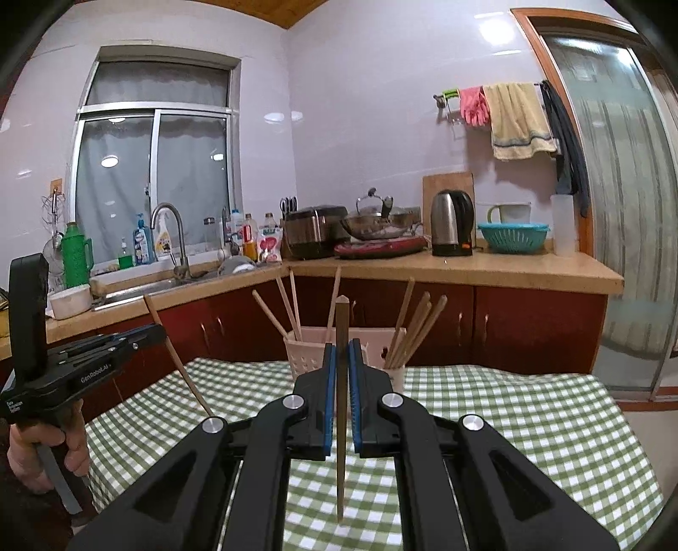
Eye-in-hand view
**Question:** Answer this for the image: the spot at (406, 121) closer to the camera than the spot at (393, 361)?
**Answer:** no

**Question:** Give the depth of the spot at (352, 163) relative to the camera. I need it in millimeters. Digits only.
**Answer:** 1382

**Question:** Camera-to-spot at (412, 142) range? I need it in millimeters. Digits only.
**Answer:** 1122

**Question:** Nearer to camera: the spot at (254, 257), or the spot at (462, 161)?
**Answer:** spot at (462, 161)

